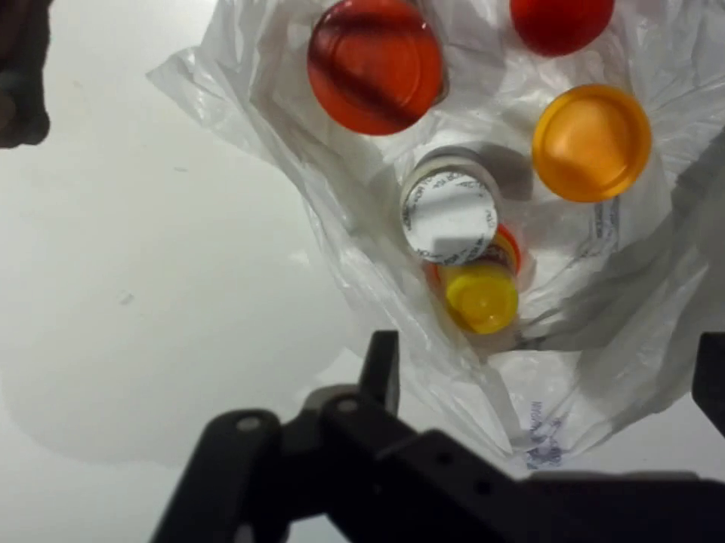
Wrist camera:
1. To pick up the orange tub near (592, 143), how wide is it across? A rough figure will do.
0.05m.
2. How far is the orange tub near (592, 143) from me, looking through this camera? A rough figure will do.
0.24m.
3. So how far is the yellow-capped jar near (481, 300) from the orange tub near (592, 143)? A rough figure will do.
0.09m.
